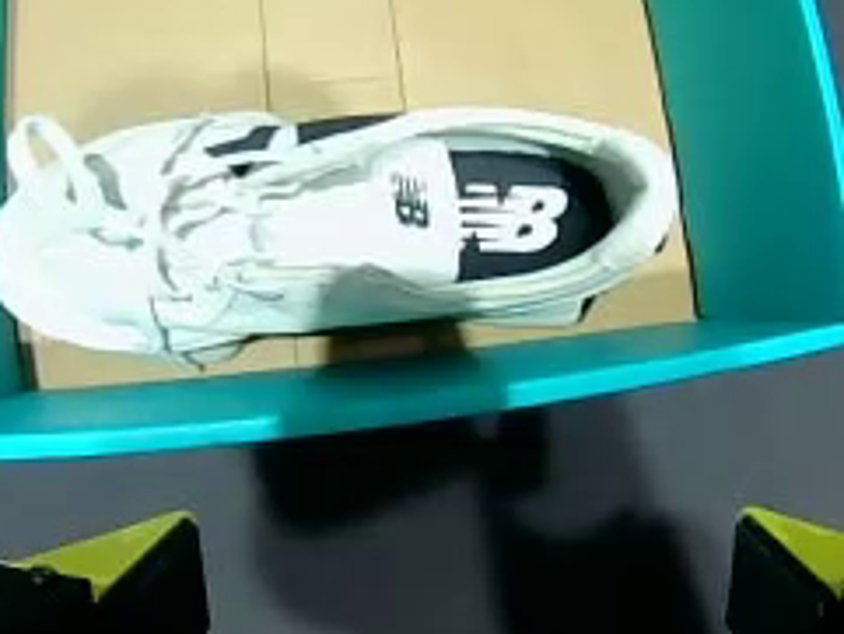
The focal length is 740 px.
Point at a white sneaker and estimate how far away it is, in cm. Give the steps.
Location: (183, 239)
Endpoints: (330, 126), (334, 329)
Apparent size = √((334 - 330)² + (329 - 126)²) = 203 px
True size ≈ 7.5 cm
Depth = focal length · true size / apparent size = 740 · 7.5 / 203 = 27.3 cm
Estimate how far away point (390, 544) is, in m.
0.355
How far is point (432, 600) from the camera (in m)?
0.357
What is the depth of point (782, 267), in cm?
30.5
